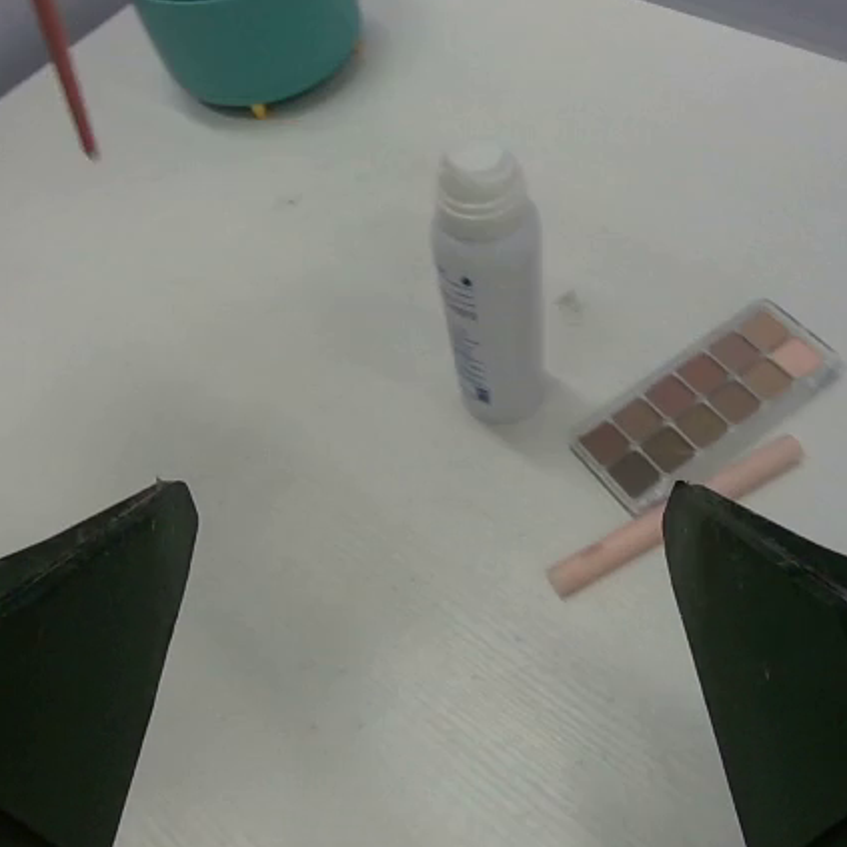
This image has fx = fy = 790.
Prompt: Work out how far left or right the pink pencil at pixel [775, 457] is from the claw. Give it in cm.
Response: 15.8 cm right, approximately.

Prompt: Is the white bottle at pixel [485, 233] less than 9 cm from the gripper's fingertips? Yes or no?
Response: No

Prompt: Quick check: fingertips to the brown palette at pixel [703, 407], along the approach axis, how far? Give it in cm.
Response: 16.0 cm along the approach axis.

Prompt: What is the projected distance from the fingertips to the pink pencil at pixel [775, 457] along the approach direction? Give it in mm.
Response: The pink pencil at pixel [775, 457]: 129 mm.

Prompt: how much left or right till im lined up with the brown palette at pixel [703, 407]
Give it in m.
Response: That's 0.133 m right.

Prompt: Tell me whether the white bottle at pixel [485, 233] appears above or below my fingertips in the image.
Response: In the image, the white bottle at pixel [485, 233] is above the fingertips.

